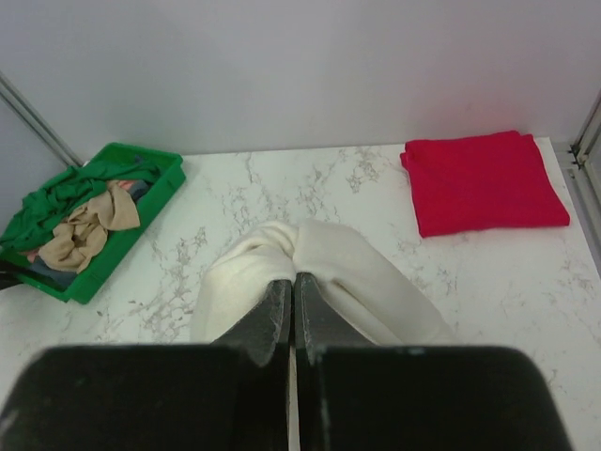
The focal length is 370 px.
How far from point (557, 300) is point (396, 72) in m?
0.45

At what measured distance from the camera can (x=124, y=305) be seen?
0.67 m

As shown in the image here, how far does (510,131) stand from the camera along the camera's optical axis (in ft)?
2.29

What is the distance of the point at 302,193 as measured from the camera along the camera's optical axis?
74.7 centimetres

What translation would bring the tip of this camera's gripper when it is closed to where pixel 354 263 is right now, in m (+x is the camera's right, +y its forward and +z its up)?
(0.027, 0.015, 0.004)

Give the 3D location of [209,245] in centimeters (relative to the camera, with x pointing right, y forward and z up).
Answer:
(-17.3, 71.3, -3.7)

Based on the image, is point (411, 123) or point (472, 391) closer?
point (472, 391)

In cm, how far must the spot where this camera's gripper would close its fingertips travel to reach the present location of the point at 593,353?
52.0

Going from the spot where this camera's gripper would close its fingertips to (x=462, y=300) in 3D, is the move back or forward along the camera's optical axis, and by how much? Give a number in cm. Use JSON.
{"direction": "forward", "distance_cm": 39.7}

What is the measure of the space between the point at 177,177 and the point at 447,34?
594 mm

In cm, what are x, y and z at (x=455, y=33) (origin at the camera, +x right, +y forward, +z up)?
(25.1, 58.1, 30.9)

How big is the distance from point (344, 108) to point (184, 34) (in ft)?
1.07

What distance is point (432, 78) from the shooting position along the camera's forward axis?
649 millimetres

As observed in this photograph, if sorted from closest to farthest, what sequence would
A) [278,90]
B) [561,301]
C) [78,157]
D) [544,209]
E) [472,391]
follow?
[472,391] < [561,301] < [544,209] < [278,90] < [78,157]

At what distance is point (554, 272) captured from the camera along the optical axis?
54.3 cm

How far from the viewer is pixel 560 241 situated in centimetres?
57.2

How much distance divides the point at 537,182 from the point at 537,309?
22.5 cm

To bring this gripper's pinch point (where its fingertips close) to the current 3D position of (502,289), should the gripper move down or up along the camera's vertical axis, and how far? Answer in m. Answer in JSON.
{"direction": "down", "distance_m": 0.074}

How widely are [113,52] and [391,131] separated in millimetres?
573

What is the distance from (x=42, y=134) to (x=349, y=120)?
2.487ft

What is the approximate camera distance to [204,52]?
0.68 metres

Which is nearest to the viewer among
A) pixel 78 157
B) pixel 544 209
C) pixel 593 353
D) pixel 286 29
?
pixel 593 353

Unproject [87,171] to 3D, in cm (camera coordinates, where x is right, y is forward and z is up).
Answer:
(-46.7, 80.5, 12.2)

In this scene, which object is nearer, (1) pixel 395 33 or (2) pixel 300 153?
(1) pixel 395 33

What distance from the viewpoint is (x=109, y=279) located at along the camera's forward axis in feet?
2.34

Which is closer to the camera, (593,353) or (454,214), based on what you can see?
(593,353)

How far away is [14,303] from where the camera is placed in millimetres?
726
